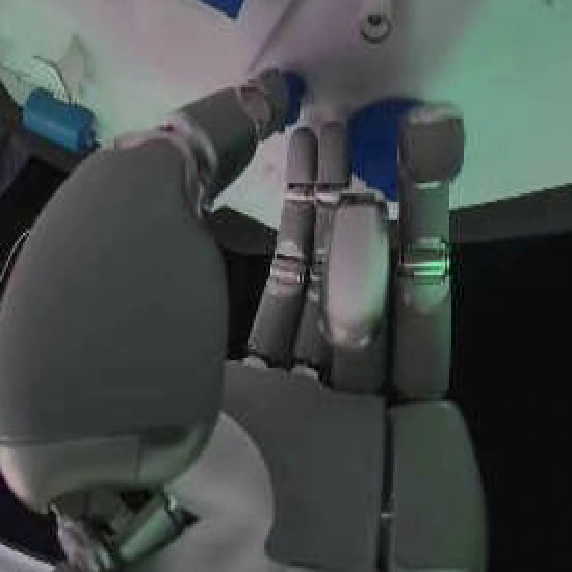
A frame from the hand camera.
Does the camera see the point at (186, 84) from a shorter distance than the point at (269, 184)? Answer yes or no.
Answer:
Yes.
How far is the point at (269, 184) located from the point at (456, 53)?
Answer:
Approximately 0.175 meters.
Could you work out the distance between the point at (385, 63) and the point at (460, 9)?
Answer:
Approximately 0.035 meters.
For this photo, is the point at (390, 119) or the point at (460, 9) closer to the camera?
Answer:
The point at (460, 9).
Tell me if the point at (456, 53) is nearer to the camera than 0.18 meters. Answer yes or no.
Answer:
Yes.
From the camera's point of view, is the point at (385, 63) more than 0.2 meters away? Answer yes or no.
Answer:
No.
What depth does the camera see the point at (159, 59) at?
Answer:
Approximately 0.110 meters.
